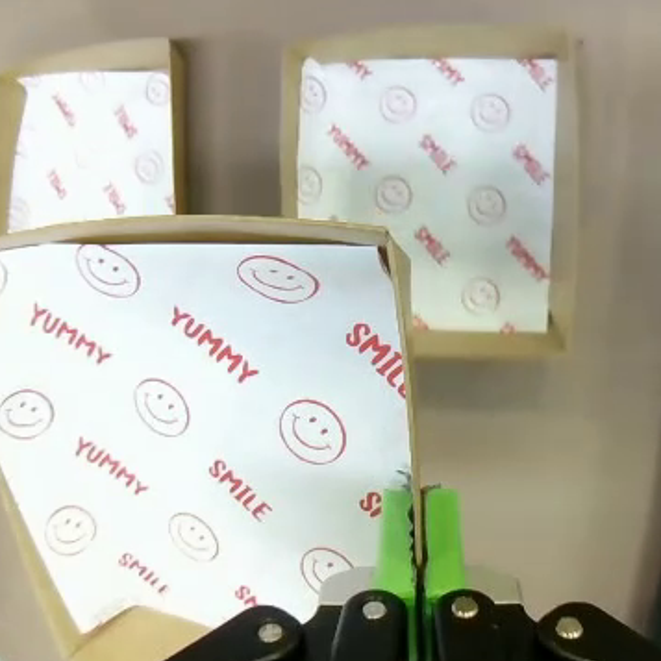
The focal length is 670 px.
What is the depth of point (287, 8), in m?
0.309
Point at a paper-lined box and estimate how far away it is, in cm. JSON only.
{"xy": [432, 134], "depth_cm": 30.8}
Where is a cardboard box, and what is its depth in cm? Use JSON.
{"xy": [526, 45], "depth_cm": 29.0}
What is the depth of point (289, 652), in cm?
9.3
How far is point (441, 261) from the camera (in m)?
0.323
